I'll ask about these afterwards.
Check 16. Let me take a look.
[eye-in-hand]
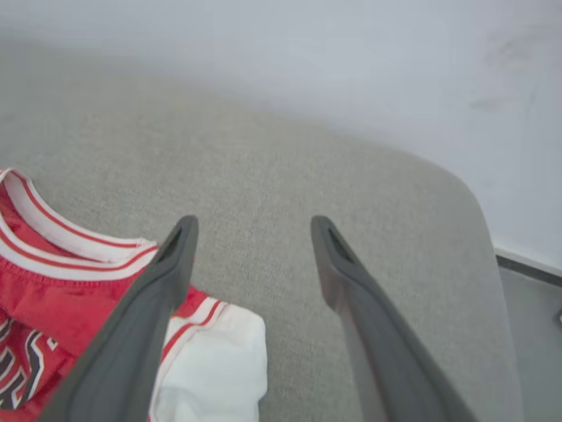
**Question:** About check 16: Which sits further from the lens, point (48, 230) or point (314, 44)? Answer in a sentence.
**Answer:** Point (314, 44) is farther.

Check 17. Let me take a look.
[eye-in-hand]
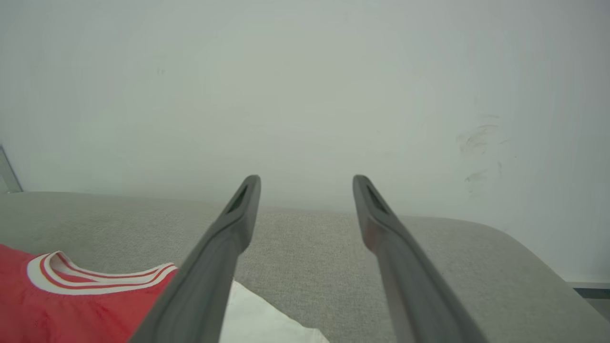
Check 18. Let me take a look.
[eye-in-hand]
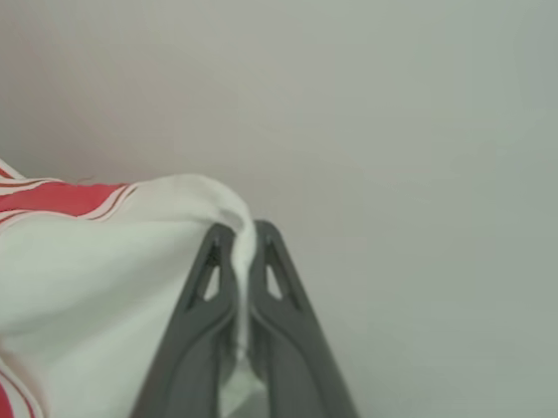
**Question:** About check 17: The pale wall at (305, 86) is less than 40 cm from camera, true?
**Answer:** No

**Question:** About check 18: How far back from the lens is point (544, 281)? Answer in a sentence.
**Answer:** It's about 32.2 cm away.

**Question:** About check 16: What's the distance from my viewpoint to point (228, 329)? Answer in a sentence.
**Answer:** It's about 19.2 cm away.

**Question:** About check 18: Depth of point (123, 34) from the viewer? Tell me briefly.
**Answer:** Approximately 31.3 cm.

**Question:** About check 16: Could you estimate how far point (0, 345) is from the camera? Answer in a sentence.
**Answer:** I'd say 14.5 cm.

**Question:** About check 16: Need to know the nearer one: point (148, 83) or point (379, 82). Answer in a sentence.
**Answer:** The closer one is point (148, 83).

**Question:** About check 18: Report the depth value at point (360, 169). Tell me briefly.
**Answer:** About 32.3 cm from the camera.

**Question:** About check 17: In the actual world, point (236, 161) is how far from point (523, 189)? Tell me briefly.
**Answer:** Somewhere around 71.4 cm.

